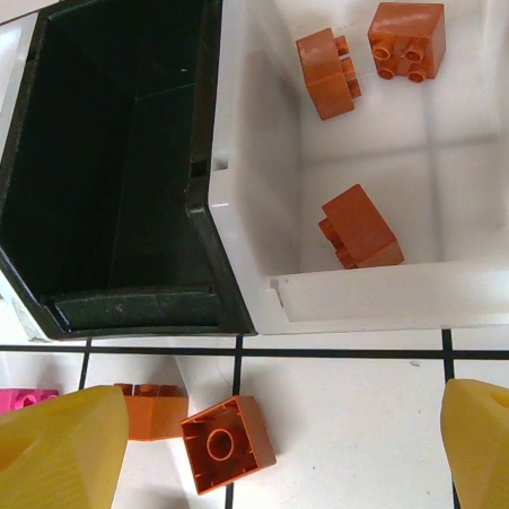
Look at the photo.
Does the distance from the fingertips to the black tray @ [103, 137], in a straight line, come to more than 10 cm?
yes
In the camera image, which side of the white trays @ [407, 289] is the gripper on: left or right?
left
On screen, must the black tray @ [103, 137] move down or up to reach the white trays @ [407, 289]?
down
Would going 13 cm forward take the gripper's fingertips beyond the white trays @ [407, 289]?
yes
